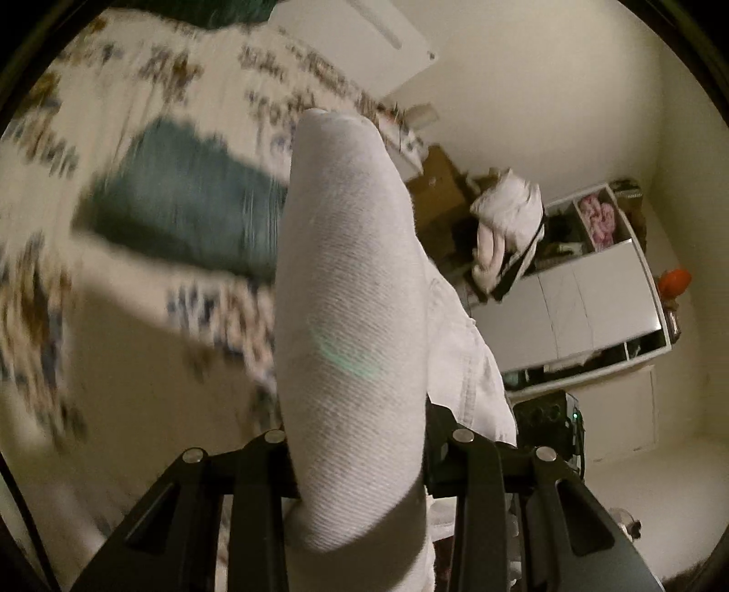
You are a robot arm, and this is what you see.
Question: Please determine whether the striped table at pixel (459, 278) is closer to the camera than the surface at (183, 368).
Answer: I can't find the striped table in this picture.

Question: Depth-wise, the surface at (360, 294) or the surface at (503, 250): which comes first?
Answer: That's the surface at (360, 294).

